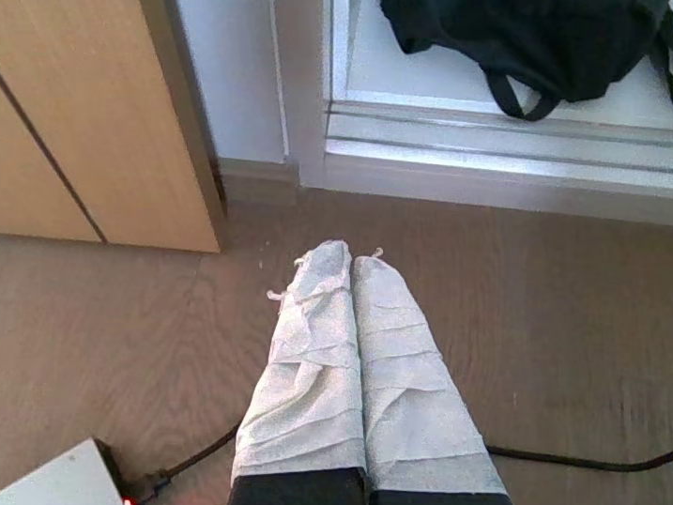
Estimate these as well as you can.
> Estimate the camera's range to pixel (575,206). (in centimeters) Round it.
Around 84 centimeters.
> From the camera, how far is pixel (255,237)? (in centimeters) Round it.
Around 82 centimeters.
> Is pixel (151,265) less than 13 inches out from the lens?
No.
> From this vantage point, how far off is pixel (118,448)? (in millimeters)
Around 685 millimeters.
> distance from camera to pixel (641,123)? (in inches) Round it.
Around 33 inches.
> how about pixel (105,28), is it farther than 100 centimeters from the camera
No.
